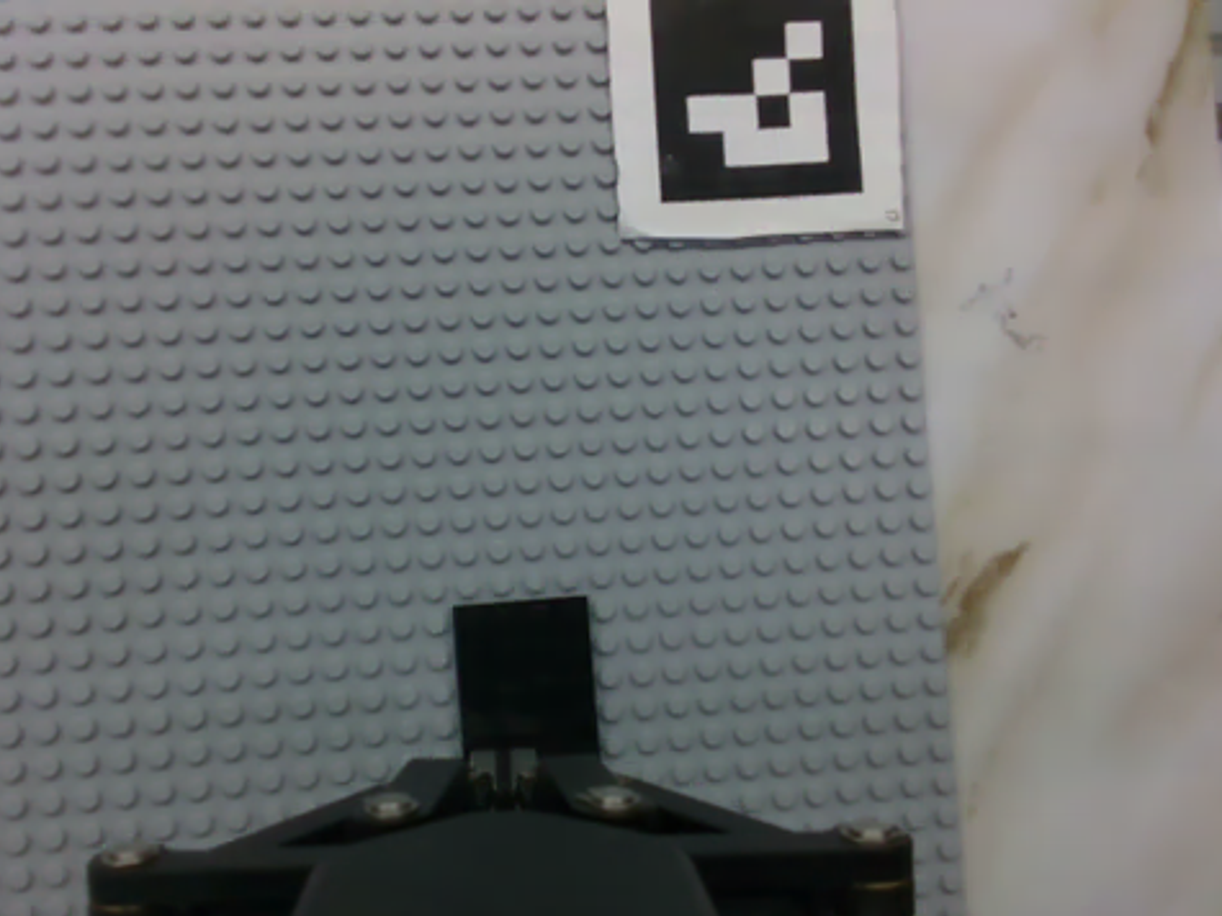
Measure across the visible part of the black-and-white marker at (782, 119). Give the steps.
Physical span ≈ 7.1 cm
Edges: (613, 119), (899, 119)
Span in pixels = 899 − 613 = 286 px
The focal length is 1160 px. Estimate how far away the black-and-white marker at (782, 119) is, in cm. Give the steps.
Depth = focal length × physical span / span in pixels = 1160 × 7.1 / 286 = 28.8 cm
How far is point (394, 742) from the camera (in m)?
0.270
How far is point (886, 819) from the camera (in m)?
0.283
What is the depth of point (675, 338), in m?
0.281
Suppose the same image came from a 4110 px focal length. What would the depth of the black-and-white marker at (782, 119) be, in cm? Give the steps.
Depth = focal length × physical span / span in pixels = 4110 × 7.1 / 286 = 102.0 cm
